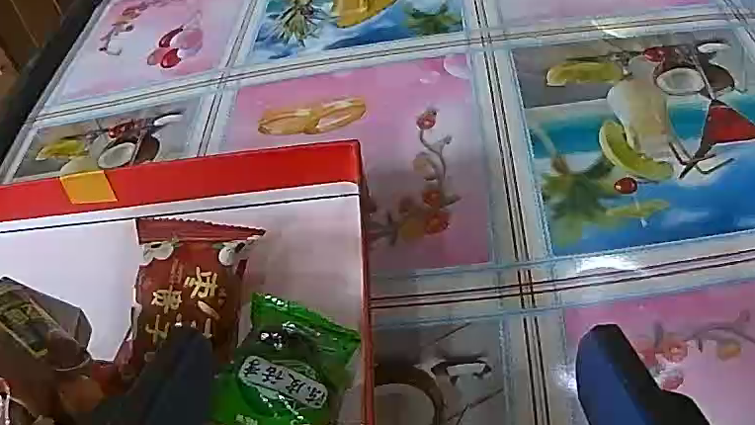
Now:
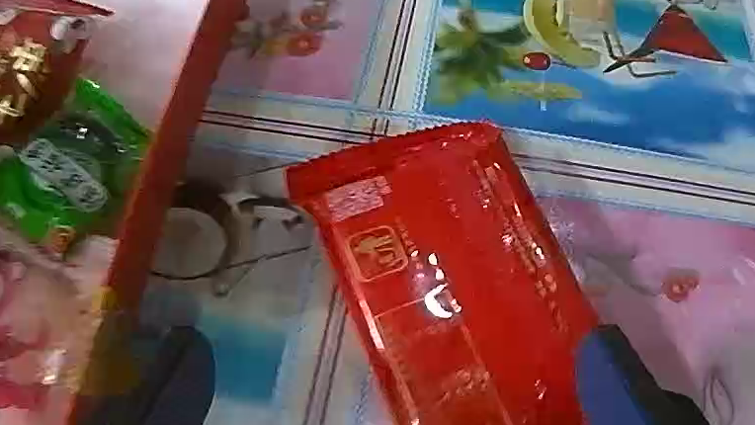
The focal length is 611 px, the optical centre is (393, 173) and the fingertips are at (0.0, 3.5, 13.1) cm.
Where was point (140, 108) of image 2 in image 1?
[326, 310]
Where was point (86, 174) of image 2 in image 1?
[304, 377]
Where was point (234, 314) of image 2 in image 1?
out of view
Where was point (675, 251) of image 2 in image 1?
out of view
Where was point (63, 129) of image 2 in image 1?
[263, 343]
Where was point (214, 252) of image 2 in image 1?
[426, 414]
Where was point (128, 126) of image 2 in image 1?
[325, 328]
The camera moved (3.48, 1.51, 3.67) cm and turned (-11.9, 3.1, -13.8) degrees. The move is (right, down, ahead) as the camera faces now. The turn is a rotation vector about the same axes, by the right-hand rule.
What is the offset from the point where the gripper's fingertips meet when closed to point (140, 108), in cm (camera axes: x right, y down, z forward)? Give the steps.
Match in image 1: (326, 310)
Lens distortion: too large to triangulate
Depth by eye: about 17.6 cm
Right of the camera: about -7.8 cm
Down from the camera: about -2.0 cm
Offset = (right, down, depth) - fingertips = (-7.8, -2.0, 17.6) - (0.0, 3.5, 13.1) = (-7.8, -5.5, 4.5) cm
If I closed now, would that point be between the fingertips? no
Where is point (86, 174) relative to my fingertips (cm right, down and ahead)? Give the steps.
Match in image 1: (304, 377)
Lens distortion: too large to triangulate
Depth by eye: about 14.7 cm
Right of the camera: about -8.1 cm
Down from the camera: about 0.0 cm
Offset = (right, down, depth) - fingertips = (-8.1, 0.0, 14.7) - (0.0, 3.5, 13.1) = (-8.1, -3.5, 1.6) cm
If I closed now, would that point be between the fingertips? no
